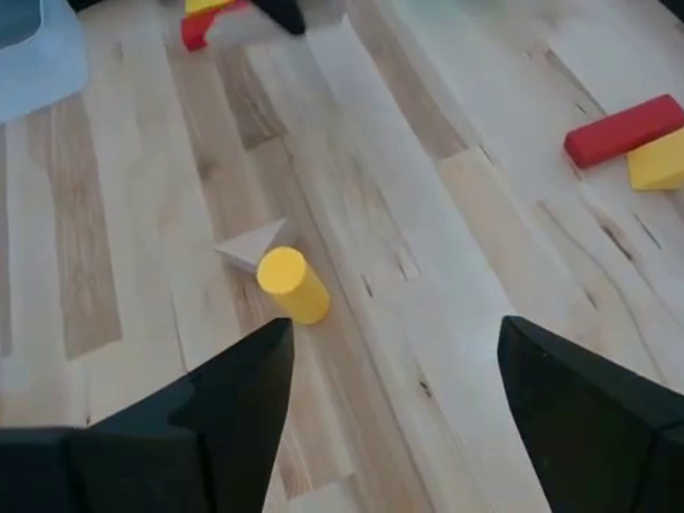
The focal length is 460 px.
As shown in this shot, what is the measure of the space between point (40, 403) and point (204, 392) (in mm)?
346

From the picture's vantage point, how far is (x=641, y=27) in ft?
1.190

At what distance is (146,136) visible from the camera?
427mm

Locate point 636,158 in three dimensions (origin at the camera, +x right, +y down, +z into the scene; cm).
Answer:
(20.4, -6.8, 31.4)

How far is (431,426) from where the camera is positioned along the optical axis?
0.278 metres

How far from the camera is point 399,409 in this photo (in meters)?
0.285

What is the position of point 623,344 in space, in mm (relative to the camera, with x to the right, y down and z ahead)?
(170, 53, 273)

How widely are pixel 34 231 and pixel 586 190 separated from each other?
448 millimetres

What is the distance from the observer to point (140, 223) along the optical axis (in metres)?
0.387

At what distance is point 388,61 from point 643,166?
0.219 metres

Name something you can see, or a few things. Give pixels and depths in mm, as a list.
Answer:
- yellow cylinder [294,282]: 268 mm
- pale wedge [252,247]: 320 mm

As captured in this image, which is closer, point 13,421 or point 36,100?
point 13,421

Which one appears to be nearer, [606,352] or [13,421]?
[606,352]

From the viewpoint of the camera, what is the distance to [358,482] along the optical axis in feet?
0.897

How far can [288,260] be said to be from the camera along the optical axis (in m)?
0.275

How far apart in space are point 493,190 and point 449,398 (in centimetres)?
15.0

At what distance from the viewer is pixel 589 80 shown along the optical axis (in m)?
0.354
